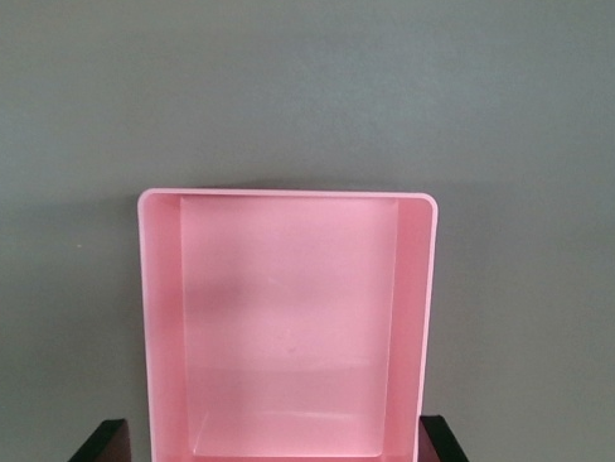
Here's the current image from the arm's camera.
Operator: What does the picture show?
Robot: An empty pink open-topped container sits on a plain grey surface, with dark gripper tips at the bottom edge of the view.
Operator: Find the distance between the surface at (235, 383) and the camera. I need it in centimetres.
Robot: About 52.5 cm.
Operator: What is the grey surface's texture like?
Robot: Smooth and plain
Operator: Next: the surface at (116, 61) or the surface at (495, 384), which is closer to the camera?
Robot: The closer one is the surface at (116, 61).
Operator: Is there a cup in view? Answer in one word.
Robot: No
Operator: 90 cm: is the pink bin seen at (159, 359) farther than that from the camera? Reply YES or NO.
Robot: NO
